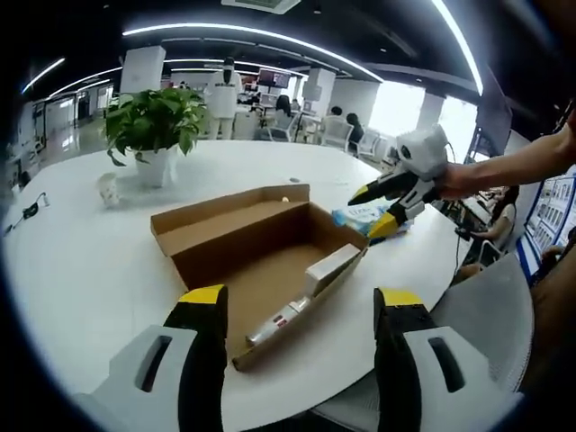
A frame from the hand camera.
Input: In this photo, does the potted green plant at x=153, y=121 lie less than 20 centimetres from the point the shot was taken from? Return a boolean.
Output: false
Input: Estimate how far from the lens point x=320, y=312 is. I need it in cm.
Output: 27.9
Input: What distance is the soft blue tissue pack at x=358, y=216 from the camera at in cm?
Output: 44.3
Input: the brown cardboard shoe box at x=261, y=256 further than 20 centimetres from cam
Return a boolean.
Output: true
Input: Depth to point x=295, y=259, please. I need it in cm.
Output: 36.9
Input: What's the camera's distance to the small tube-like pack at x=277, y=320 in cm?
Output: 22.6
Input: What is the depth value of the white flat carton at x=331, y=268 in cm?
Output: 28.6
